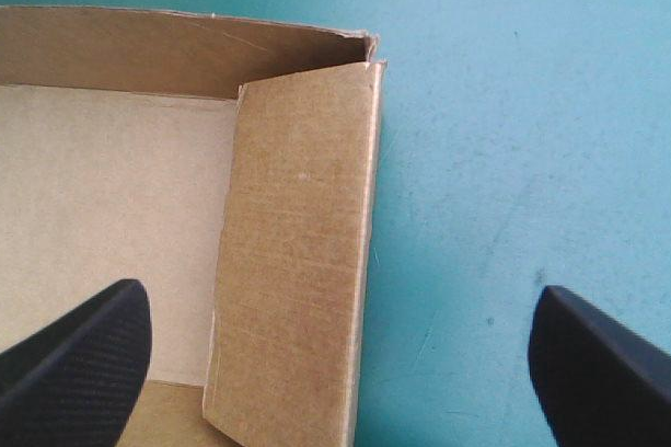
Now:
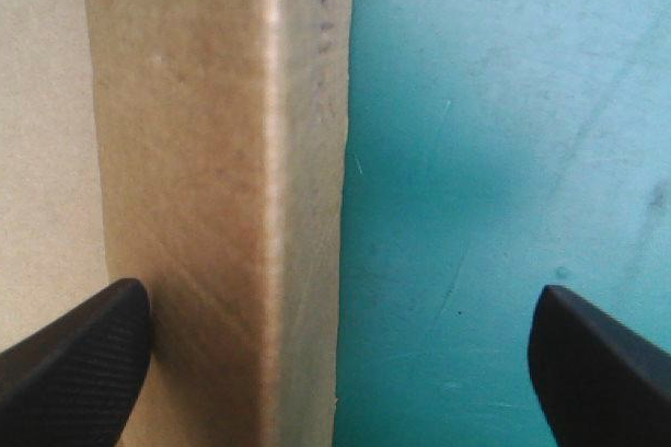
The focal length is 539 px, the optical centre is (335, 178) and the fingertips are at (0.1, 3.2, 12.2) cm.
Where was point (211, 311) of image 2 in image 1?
[326, 269]
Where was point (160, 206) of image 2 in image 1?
[290, 238]
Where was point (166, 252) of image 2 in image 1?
[292, 258]
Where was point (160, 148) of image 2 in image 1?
[296, 211]
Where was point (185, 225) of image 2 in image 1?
[311, 239]
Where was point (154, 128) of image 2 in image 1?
[293, 204]
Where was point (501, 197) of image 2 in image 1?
[454, 276]
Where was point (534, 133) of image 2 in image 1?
[470, 239]
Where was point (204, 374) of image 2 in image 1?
[317, 302]
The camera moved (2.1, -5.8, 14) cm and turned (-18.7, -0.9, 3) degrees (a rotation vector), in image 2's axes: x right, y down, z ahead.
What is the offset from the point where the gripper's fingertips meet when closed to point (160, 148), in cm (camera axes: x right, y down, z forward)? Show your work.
In image 1: (296, 211)
Lens distortion: small
With the camera's turn undone = (296, 211) rotated by (18.7, 0.9, -3) degrees = (300, 34)
Disparity in x = 300 - 160 = 140 px
Pixels from centre = 300 - 335 = -35 px
Depth = (focal length * move right - pixels from centre * move ahead) / disparity = (539 * 2.1 - (-35) * 14) / 140 = (1131.9 - (-490)) / 140 = 1621.9 / 140 = 11.6 cm
Right of the camera = (x - centre x) * depth / focal length = (160 - 335) * 11.6 / 539 = -3.8 cm
Down from the camera = (y - centre y) * depth / focal length = (148 - 178) * 11.6 / 539 = -0.6 cm
Offset = (right, down, depth) - fingertips = (-3.8, -0.6, 11.6) - (0.1, 3.2, 12.2) = (-3.9, -3.8, -0.6) cm
Between the fingers? no
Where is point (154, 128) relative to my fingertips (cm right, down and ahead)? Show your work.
In image 1: (293, 204)
Lens distortion: small
With the camera's turn undone = (293, 204) rotated by (18.7, 0.9, -3) degrees = (297, 26)
Disparity in x = 297 - 154 = 143 px
Pixels from centre = 297 - 335 = -38 px
Depth = (focal length * move right - pixels from centre * move ahead) / disparity = (539 * 2.1 - (-38) * 14) / 143 = (1131.9 - (-532)) / 143 = 1663.9 / 143 = 11.6 cm
Right of the camera = (x - centre x) * depth / focal length = (154 - 335) * 11.6 / 539 = -3.9 cm
Down from the camera = (y - centre y) * depth / focal length = (128 - 178) * 11.6 / 539 = -1.1 cm
Offset = (right, down, depth) - fingertips = (-3.9, -1.1, 11.6) - (0.1, 3.2, 12.2) = (-4.0, -4.3, -0.6) cm
Between the fingers? no
